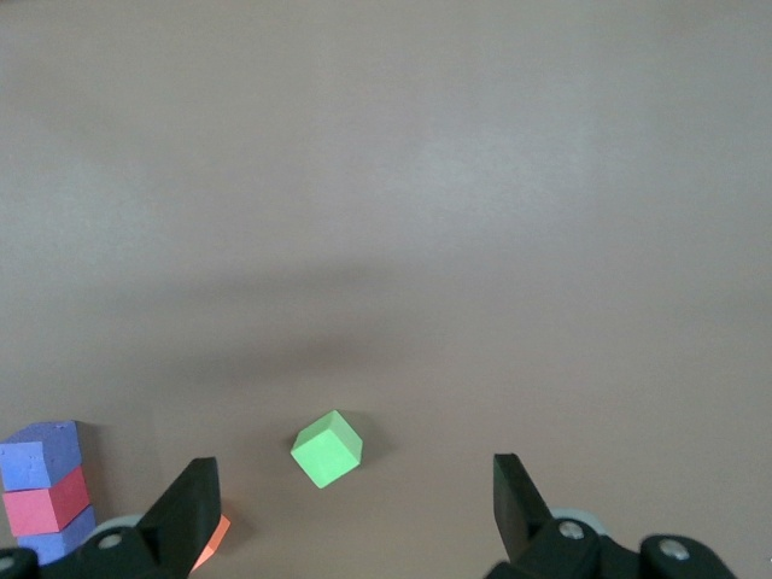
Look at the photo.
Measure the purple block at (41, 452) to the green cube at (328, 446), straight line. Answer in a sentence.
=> My estimate is 13.7 inches.
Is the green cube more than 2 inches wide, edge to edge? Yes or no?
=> yes
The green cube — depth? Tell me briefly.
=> Approximately 22.0 inches.
